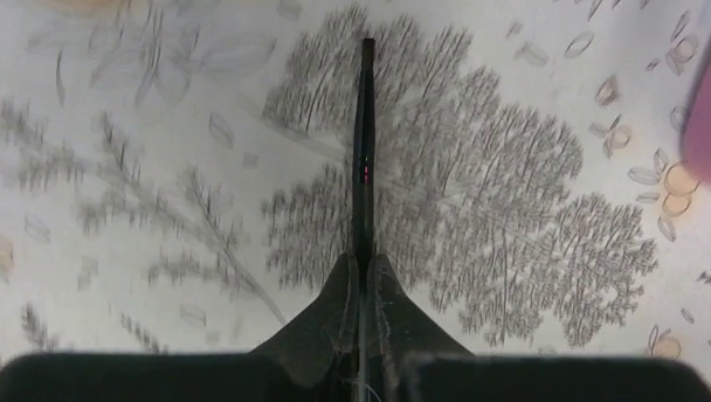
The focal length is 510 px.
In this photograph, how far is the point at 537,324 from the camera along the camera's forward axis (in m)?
0.161

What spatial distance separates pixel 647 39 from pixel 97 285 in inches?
6.81

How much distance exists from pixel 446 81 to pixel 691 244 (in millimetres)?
94

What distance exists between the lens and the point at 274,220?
0.487 feet

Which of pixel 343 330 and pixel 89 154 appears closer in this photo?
pixel 343 330

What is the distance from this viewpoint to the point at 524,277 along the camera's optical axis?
156mm

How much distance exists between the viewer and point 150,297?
0.510 ft

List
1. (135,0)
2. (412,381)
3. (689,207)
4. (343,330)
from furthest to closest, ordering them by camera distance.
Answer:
(689,207), (135,0), (343,330), (412,381)

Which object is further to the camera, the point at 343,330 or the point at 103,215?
the point at 103,215

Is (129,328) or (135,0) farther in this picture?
(129,328)

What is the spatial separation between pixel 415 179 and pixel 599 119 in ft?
0.179

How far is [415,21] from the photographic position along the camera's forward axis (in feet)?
0.435

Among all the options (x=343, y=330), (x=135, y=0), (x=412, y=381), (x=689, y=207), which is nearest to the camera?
(x=412, y=381)

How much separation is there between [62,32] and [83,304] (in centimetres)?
7.9

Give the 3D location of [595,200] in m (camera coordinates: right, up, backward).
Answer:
(0.072, 0.000, -0.149)

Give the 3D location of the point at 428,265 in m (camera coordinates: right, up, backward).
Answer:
(0.022, -0.020, -0.154)

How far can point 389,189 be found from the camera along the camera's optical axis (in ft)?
0.480

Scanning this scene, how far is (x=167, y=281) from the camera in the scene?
0.154 meters

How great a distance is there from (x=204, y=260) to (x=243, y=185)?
1.05 inches

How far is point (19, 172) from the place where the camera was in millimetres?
143

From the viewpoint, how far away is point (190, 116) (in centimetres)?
13.9

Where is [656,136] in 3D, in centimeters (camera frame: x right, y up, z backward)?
(8.7, 1.9, -14.3)

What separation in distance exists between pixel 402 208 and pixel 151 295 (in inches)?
3.19
